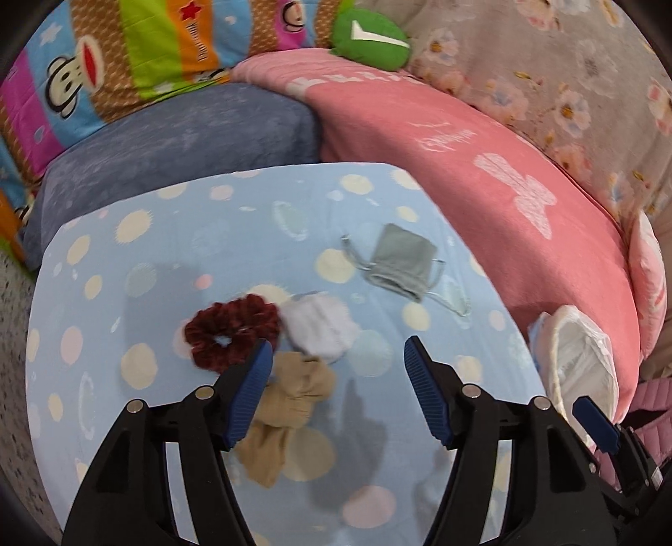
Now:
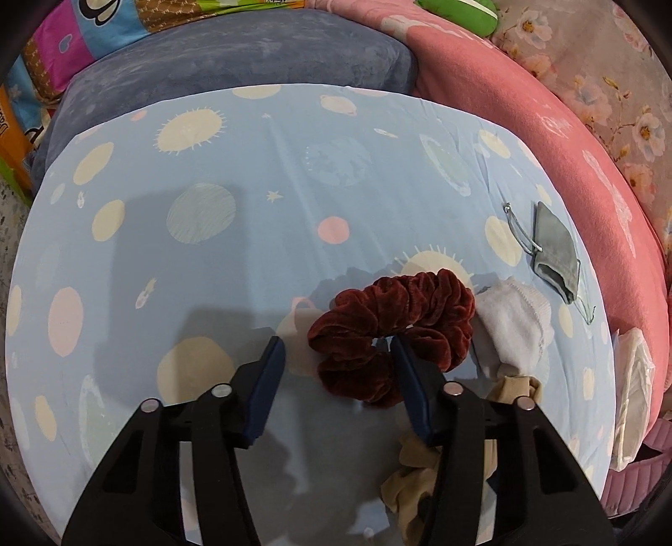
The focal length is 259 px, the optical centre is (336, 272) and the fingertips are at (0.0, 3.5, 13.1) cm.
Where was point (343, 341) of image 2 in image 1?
[195, 336]
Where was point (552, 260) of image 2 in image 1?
[387, 270]
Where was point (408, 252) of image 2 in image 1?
[247, 287]
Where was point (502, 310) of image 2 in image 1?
[296, 314]
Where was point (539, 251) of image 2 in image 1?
[374, 265]
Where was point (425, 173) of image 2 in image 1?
[269, 232]
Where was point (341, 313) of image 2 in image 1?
[193, 322]
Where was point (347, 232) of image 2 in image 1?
[210, 281]
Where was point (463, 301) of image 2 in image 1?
[262, 311]
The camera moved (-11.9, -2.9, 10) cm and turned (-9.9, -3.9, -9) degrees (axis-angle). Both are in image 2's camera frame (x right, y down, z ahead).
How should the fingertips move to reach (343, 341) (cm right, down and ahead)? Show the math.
In image 1: (195, 336)
Lens distortion: too large to triangulate
Depth ≈ 10.9 cm
Right of the camera = (x - centre x) * depth / focal length = (343 - 336) * 10.9 / 259 = 0.3 cm
Down from the camera = (y - centre y) * depth / focal length = (341 - 272) * 10.9 / 259 = 2.9 cm
Offset = (right, down, depth) - fingertips = (0.3, 2.9, 10.9) - (0.0, 3.5, 13.1) = (0.3, -0.6, -2.2) cm
Between the fingers? maybe
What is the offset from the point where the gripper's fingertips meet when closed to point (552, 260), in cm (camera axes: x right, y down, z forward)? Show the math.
In image 1: (387, 270)
Lens distortion: too large to triangulate
Depth ≈ 17.4 cm
Right of the camera ≈ 19.6 cm
Down from the camera ≈ -1.1 cm
Offset = (right, down, depth) - fingertips = (19.6, -1.1, 17.4) - (0.0, 3.5, 13.1) = (19.6, -4.6, 4.3) cm
Between the fingers? no
